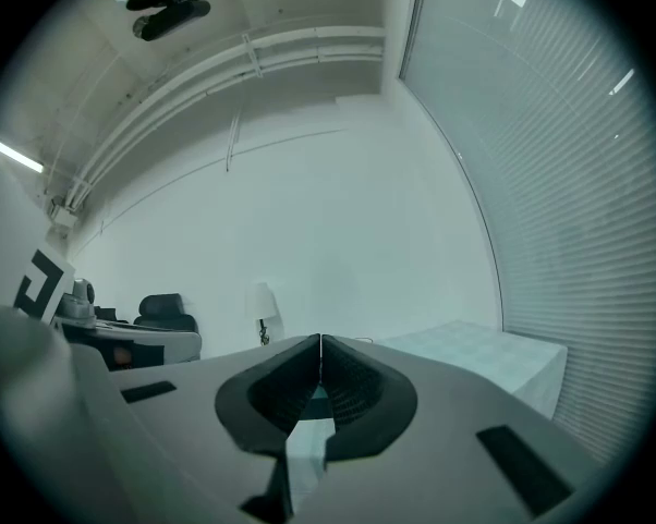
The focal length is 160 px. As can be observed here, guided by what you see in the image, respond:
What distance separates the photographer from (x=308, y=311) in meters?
0.840

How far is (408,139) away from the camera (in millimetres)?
986

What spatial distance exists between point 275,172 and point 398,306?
1.110 metres

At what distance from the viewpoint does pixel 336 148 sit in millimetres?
992

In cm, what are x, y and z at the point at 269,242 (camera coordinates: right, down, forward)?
(-33.3, -11.2, 90.5)

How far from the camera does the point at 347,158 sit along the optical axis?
3.195 ft

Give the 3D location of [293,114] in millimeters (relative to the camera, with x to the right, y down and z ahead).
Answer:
(-280, -1236, 1085)

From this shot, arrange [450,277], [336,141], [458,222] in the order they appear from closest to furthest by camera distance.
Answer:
[458,222], [450,277], [336,141]

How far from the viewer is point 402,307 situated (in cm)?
82.0

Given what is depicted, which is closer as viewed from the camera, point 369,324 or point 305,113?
point 369,324

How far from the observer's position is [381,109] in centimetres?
105.4

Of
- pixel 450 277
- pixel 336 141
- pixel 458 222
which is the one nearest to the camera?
pixel 458 222

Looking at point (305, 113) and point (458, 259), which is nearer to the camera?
point (458, 259)

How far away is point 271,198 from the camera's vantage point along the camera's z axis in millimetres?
949

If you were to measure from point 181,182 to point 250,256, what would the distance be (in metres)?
1.035

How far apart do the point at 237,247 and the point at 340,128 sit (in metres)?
1.130

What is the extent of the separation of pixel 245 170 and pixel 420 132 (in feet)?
3.999

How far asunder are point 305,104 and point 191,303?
5.995ft

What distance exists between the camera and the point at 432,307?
0.812 m

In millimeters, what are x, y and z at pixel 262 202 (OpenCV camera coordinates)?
(-411, -374, 949)

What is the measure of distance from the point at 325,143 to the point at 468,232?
3.433 ft

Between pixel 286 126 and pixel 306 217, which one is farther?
pixel 286 126

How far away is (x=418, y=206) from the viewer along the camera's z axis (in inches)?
35.50
